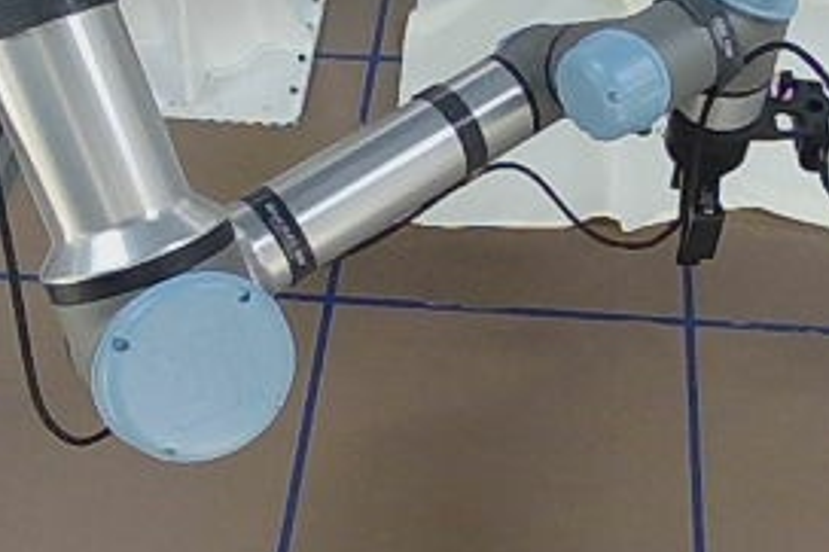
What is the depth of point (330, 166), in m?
0.842
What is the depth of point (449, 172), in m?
0.878
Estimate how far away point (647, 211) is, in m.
1.321
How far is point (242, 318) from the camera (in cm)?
64.9
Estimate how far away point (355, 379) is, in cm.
119.1
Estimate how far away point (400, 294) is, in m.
1.256
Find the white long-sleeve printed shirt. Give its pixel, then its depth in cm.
(458, 19), 151.2 cm
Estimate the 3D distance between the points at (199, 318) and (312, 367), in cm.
56.5
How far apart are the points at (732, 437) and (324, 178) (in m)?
0.537
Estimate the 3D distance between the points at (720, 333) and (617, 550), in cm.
28.5
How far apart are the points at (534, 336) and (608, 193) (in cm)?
21.4
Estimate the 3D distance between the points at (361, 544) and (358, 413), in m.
0.146
